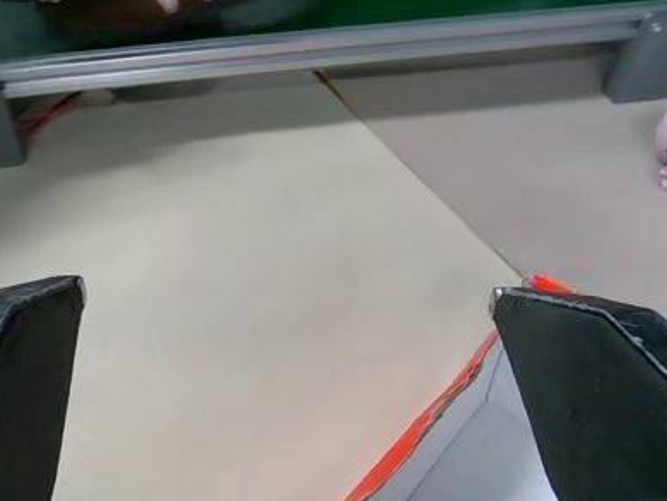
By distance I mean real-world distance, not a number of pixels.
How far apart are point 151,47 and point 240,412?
210mm

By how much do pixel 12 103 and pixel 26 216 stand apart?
8.6cm

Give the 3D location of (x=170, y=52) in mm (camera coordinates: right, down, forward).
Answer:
(-91, -112, 375)

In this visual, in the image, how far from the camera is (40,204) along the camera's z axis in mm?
409

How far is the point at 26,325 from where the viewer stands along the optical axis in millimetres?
74

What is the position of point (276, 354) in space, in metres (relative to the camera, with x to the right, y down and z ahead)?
(-0.029, 0.052, 0.339)

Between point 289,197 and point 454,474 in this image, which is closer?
point 454,474

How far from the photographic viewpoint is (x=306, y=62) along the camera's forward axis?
39.7cm

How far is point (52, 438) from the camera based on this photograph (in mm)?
81

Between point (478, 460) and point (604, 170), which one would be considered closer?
point (478, 460)

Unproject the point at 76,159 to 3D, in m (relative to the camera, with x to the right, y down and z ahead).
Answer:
(-0.173, -0.062, 0.441)

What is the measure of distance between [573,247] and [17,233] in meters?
0.33

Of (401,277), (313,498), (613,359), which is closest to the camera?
(613,359)

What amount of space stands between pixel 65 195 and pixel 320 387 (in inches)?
8.33

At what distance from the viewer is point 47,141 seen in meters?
0.45

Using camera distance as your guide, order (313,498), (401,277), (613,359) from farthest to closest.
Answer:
1. (401,277)
2. (313,498)
3. (613,359)

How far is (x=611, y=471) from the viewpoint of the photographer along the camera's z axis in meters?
0.08

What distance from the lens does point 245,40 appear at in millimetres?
388

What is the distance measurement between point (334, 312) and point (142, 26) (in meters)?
0.20

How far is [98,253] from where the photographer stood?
1.254 feet

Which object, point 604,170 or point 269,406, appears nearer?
point 269,406

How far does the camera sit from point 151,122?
0.47 meters

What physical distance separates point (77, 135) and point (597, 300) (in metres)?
0.43
